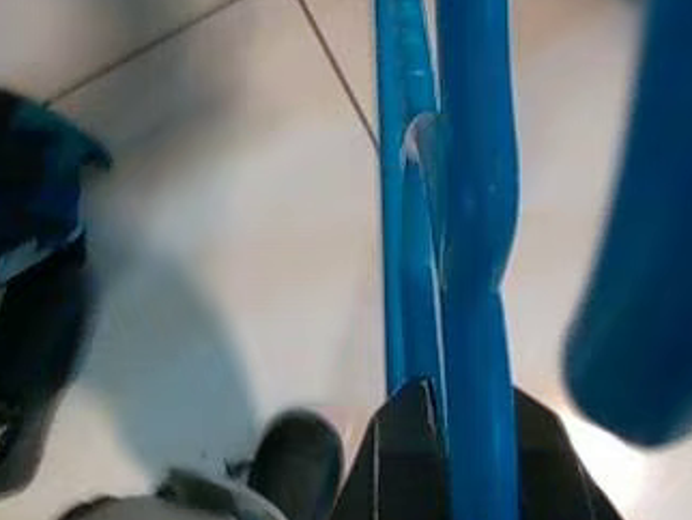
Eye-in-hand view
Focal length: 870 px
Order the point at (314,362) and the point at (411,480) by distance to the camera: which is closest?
That would be the point at (411,480).
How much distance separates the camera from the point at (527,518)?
7.2 cm from the camera.
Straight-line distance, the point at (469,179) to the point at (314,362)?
Looks like 57.8 cm.
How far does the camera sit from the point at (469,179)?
Somewhere near 7.3 cm.
